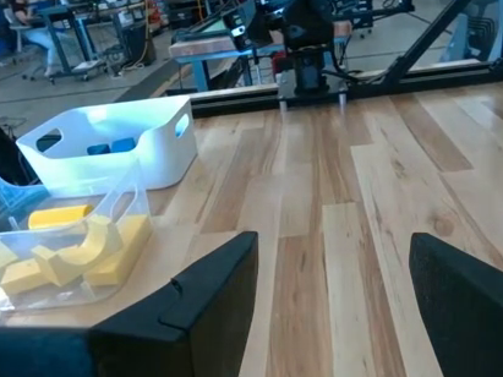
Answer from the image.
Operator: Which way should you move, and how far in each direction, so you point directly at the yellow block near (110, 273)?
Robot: Left: 0.181 m / down: 0.136 m.
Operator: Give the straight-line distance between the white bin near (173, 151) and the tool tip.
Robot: Around 0.432 m.
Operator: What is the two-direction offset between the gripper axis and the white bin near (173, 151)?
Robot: Left: 0.178 m / down: 0.077 m.
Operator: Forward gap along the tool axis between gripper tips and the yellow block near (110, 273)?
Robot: Around 0.200 m.
